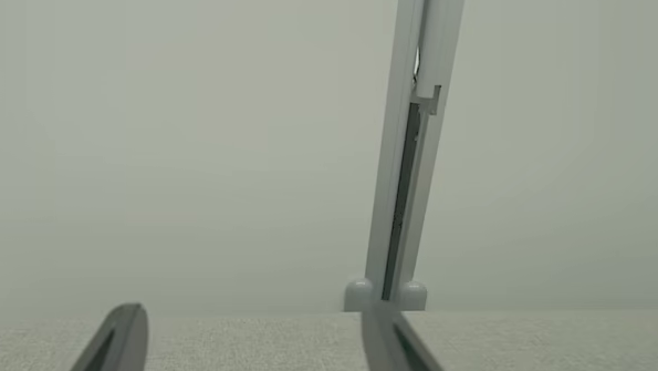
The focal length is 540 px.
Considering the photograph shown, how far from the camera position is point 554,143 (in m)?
0.751

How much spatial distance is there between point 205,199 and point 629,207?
1.922ft

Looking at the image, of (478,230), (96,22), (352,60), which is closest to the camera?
(96,22)

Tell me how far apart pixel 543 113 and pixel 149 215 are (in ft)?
1.711

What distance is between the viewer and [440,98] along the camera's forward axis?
2.341 ft

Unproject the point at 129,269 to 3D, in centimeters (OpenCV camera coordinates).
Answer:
(-27.3, 11.4, 71.1)

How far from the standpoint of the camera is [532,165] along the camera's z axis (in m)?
0.756

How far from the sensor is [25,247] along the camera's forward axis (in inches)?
26.60

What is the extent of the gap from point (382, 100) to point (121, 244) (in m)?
0.387

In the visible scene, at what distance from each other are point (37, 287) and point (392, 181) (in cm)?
50.8

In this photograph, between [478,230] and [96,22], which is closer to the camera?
[96,22]

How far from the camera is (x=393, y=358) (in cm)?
8.6

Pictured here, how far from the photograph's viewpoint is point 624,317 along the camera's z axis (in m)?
0.478

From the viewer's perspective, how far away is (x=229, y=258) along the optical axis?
28.82 inches

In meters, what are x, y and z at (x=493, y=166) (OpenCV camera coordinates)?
(0.215, -0.021, 0.749)

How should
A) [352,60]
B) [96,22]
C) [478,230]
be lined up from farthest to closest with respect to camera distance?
[478,230], [352,60], [96,22]

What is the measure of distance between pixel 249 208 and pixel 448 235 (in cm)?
27.9

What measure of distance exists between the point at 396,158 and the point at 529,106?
17.4 cm

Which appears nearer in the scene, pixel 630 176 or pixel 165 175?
pixel 165 175

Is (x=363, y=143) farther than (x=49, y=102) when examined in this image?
Yes

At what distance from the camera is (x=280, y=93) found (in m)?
0.683

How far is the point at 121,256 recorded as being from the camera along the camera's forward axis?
0.703 metres

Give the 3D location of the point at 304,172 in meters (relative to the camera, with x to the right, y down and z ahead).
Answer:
(-0.032, -0.015, 0.717)
